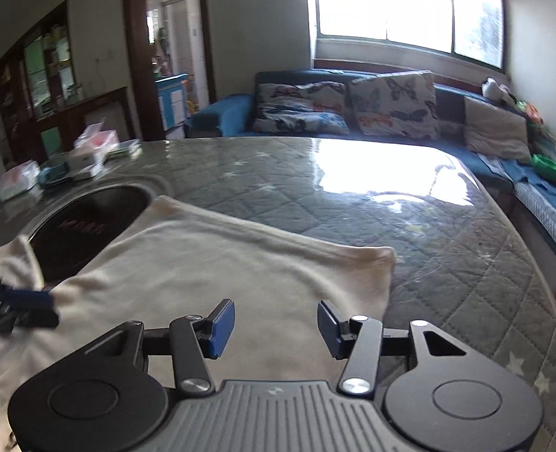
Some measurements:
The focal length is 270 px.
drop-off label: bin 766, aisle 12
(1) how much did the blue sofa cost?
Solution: Can't tell from a photo.
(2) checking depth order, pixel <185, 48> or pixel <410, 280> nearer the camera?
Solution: pixel <410, 280>
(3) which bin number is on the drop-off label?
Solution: The label says bin 766.
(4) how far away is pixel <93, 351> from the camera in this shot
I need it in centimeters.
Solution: approx. 5.9 cm
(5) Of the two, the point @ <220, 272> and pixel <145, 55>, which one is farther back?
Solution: pixel <145, 55>
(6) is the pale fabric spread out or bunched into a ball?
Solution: It's spread out mostly flat.
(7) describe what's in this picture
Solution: A gripper's black fingers are over a pale piece of fabric on a dark tabletop, with a blue sofa and windows in the background.
